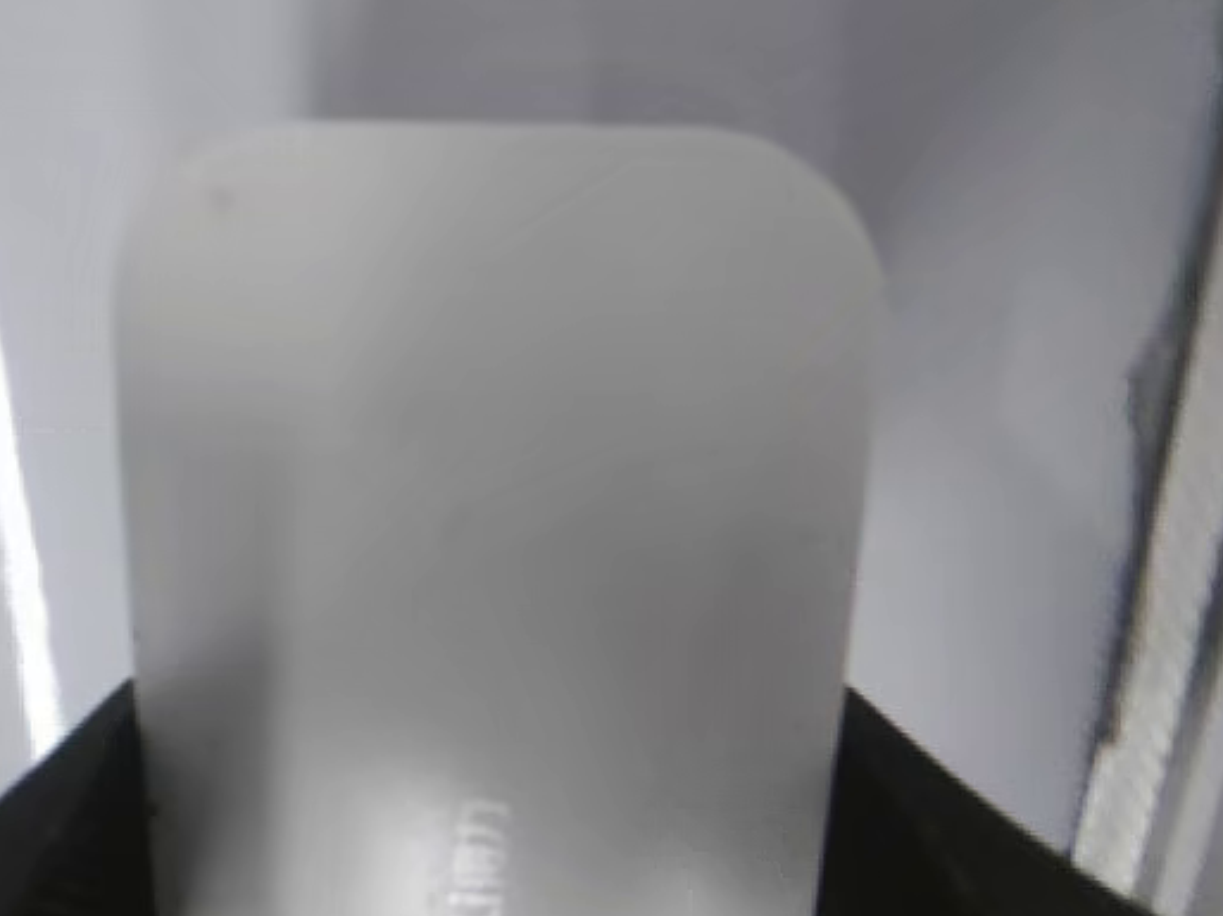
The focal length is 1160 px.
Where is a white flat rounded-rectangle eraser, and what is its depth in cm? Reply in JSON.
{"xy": [496, 598], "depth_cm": 10.1}
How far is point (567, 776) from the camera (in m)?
0.106
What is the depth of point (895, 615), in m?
0.189
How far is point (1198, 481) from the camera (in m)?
0.171
